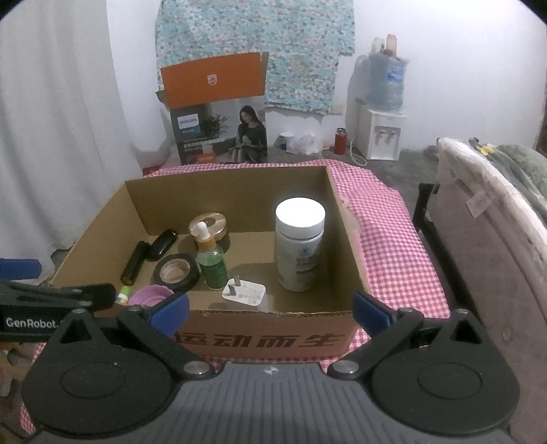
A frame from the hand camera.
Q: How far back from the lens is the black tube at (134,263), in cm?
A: Maybe 33.3 centimetres.
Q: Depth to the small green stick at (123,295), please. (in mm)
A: Approximately 292 millimetres.
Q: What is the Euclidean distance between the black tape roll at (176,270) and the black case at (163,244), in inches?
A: About 2.4 inches apart.
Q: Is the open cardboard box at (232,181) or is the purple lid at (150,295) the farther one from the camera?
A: Looks like the open cardboard box.
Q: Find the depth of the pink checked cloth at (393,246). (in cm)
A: About 34.3 centimetres.
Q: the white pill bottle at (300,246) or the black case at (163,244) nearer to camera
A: The white pill bottle is closer.
